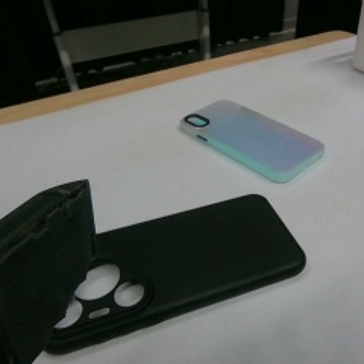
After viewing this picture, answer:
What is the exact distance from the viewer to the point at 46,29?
1792 millimetres

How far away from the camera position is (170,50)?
7.314 ft

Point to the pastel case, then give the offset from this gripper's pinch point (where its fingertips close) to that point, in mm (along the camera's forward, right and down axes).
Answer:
[257,140], offset (211, 50, -49)

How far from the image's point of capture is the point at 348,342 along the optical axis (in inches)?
6.73

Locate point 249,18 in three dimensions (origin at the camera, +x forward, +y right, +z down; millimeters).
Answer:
(2435, 511, -1233)

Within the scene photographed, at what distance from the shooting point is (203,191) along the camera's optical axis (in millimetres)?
281

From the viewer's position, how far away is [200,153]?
0.33 m

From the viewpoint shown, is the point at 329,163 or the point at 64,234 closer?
the point at 64,234

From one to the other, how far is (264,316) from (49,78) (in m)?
2.04

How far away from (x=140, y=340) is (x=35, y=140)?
0.26 meters

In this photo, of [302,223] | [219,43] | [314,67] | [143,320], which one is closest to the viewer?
[143,320]

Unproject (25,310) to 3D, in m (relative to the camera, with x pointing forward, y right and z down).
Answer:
(0.067, -0.029, 0.024)

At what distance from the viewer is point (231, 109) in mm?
371

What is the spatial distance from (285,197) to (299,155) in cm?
5.9

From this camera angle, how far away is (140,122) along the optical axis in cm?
38.5

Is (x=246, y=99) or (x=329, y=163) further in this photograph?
(x=246, y=99)

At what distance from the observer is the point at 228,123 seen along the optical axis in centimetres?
34.9

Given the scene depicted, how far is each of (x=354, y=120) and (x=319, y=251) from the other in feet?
0.66
